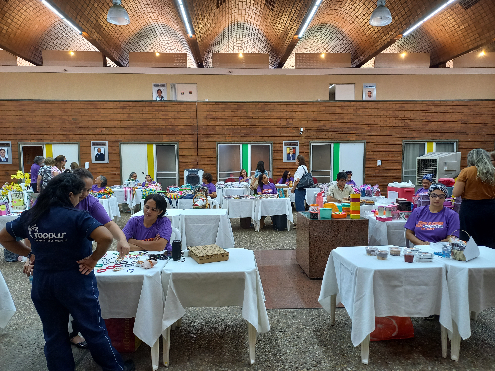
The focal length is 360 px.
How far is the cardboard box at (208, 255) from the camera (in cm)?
300.6
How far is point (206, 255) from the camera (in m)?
2.975
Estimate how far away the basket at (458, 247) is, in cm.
289.0
